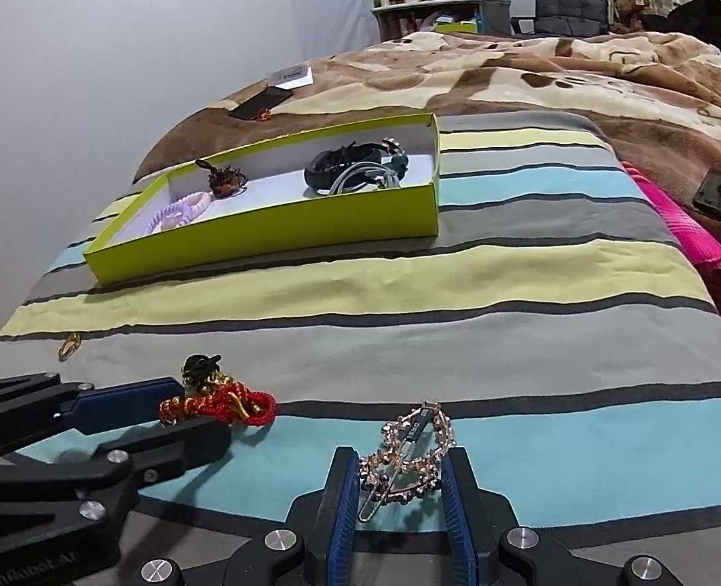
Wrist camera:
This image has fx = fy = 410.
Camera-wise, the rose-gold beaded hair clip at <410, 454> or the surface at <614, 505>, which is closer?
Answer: the surface at <614, 505>
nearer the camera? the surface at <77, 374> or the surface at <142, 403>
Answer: the surface at <142, 403>
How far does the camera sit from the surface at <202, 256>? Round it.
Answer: 26 centimeters
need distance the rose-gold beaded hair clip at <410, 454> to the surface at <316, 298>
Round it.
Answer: 10 centimeters
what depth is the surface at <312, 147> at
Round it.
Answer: 36 centimeters
